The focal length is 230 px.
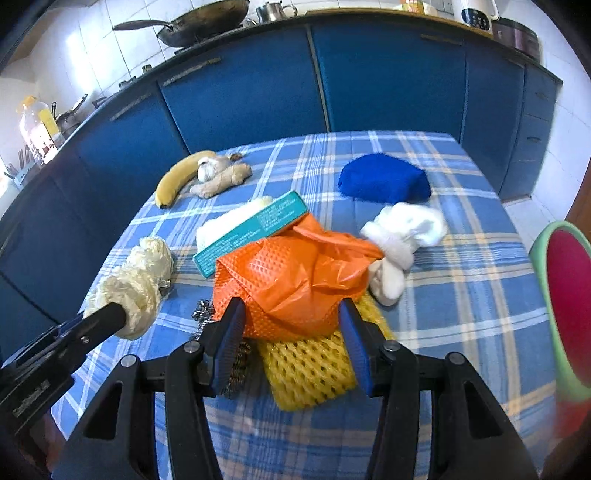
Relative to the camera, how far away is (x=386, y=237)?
0.142 metres

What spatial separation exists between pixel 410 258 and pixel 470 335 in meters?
0.076

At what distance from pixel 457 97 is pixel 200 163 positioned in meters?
0.727

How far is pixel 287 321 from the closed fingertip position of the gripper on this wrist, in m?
0.015

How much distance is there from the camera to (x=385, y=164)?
0.203 m

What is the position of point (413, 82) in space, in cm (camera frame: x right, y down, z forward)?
(31.9, -43.3, 42.8)

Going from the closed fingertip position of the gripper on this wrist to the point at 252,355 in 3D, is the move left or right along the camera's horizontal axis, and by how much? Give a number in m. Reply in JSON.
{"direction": "left", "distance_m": 0.031}

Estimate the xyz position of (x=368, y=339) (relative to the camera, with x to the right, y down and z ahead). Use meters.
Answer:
(0.030, 0.038, 0.082)

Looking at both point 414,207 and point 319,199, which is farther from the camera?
point 319,199

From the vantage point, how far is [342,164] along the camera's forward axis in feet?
0.907

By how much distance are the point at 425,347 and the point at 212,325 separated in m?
0.132

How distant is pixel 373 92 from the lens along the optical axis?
0.458 metres

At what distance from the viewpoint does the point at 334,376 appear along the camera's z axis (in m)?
0.109

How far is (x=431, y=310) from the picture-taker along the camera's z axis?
0.448 feet

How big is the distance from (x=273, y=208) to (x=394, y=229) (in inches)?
3.32

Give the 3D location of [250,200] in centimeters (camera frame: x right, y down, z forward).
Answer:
(-5.3, -5.4, 27.1)

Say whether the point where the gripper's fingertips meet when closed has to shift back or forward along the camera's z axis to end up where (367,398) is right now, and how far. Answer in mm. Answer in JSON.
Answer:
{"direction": "back", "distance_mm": 19}

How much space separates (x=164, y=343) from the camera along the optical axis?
0.164m

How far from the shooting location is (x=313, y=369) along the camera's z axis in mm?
114

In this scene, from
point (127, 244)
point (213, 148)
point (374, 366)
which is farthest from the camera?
point (213, 148)

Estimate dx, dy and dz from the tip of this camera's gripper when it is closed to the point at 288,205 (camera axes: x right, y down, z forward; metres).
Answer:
(-0.005, -0.064, 0.026)

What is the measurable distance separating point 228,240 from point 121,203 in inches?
28.60

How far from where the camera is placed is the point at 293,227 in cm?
15.2

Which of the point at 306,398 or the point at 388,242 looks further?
the point at 388,242

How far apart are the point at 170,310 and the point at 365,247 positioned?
0.595ft

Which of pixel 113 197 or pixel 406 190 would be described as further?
pixel 113 197

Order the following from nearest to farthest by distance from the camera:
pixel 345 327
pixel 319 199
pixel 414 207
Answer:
1. pixel 345 327
2. pixel 414 207
3. pixel 319 199
